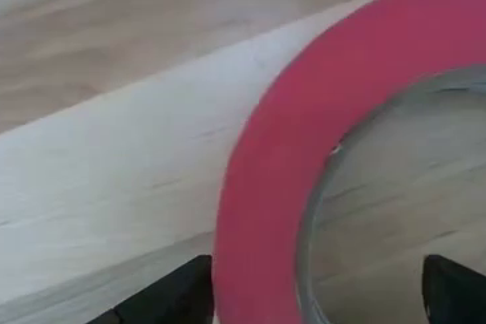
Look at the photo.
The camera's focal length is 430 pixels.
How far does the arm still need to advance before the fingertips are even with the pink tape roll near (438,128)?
1.6 centimeters ahead.

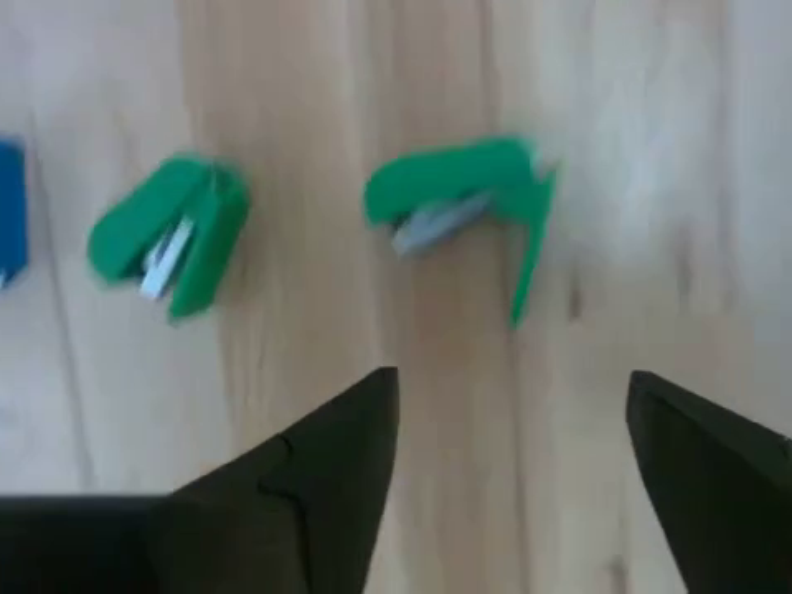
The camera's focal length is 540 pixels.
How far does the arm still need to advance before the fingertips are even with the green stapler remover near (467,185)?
2.0 centimeters ahead.

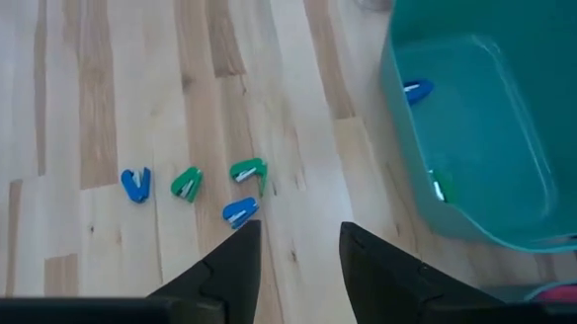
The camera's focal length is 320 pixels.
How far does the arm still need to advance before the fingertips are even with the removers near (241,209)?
21.8 centimeters ahead.

